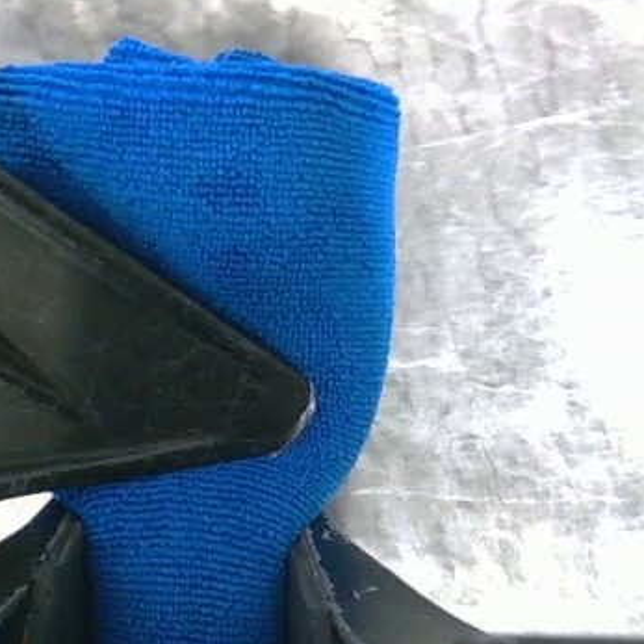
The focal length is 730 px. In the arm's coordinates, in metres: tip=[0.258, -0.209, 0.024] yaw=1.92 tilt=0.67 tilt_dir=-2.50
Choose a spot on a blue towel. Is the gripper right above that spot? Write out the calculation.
Blue towel: pixel (238, 169)
Where the gripper would land: (219, 463)
Error right in the image ~ 0.015 m
Error up in the image ~ 0.061 m
Image right, in the arm's axes = (cos(yaw), sin(yaw)) = (cos(1.92), sin(1.92)) = (-0.342, 0.940)
Image up, in the arm's axes = (-sin(yaw), cos(yaw)) = (-0.940, -0.342)
Move = error right * image right + error up * image up = 0.015 * (-0.342, 0.940) + 0.061 * (-0.940, -0.342) = (-0.062, -0.007) m
Target = tip + move = (0.258, -0.209) + (-0.062, -0.007) = (0.196, -0.216) m
Length of the move = sqrt((-0.062)**2 + (-0.007)**2) = 0.062 m
Lined up (within 0.02 m)? 0.062 >= 0.02, so no
